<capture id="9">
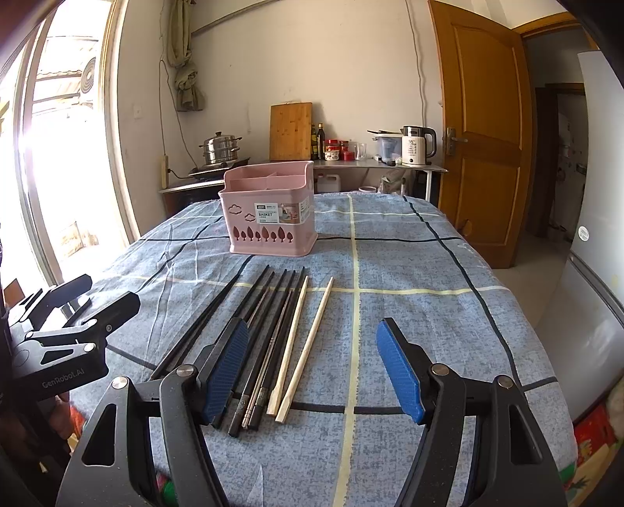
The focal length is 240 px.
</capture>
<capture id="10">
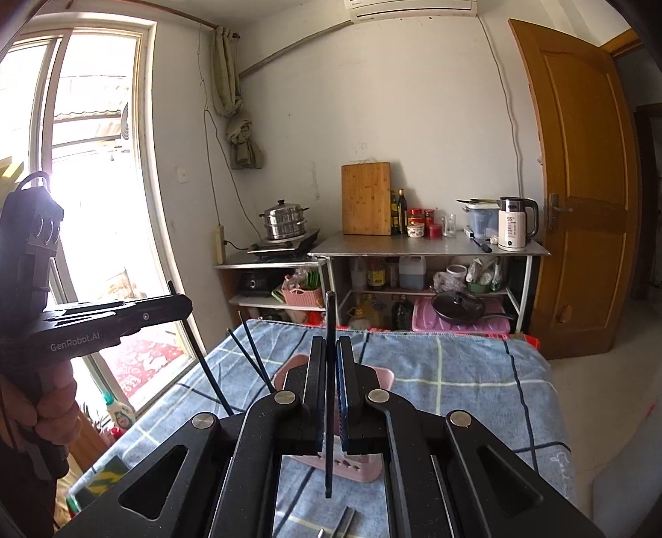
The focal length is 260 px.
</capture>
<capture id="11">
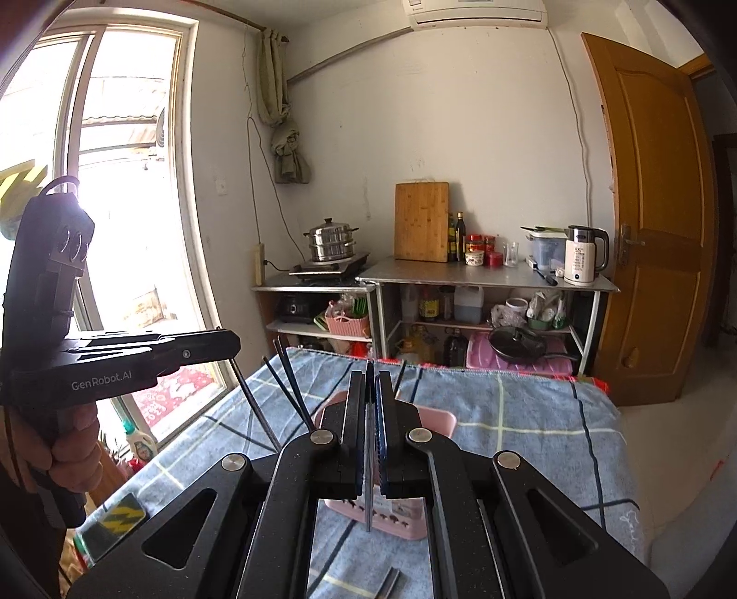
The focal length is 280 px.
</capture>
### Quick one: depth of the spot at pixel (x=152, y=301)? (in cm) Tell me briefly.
About 317.6 centimeters.

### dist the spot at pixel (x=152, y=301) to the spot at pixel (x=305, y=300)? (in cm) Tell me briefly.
About 310.8 centimeters apart.

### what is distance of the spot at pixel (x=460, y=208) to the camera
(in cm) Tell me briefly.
Close to 143.9 centimeters.

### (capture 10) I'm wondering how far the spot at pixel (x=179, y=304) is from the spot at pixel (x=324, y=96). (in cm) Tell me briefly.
About 172.6 centimeters.

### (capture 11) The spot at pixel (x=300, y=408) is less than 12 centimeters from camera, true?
no

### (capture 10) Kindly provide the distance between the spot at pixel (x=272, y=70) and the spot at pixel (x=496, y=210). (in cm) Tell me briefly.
Around 172.3 centimeters.

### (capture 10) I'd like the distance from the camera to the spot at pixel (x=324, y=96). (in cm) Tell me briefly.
145.4 centimeters or so.

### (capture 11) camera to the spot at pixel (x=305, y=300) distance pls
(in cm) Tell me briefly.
161.3 centimeters or so.

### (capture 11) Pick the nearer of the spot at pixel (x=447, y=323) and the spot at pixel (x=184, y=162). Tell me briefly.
The spot at pixel (x=184, y=162).

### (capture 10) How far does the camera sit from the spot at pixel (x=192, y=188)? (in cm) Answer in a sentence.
The spot at pixel (x=192, y=188) sits about 134.6 centimeters away.

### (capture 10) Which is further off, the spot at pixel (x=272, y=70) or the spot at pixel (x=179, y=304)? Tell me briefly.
The spot at pixel (x=272, y=70), I'd say.

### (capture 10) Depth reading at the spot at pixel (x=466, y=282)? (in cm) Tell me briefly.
Depth: 140.3 centimeters.

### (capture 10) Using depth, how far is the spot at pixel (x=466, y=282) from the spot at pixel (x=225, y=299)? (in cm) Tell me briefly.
Looks like 150.7 centimeters.

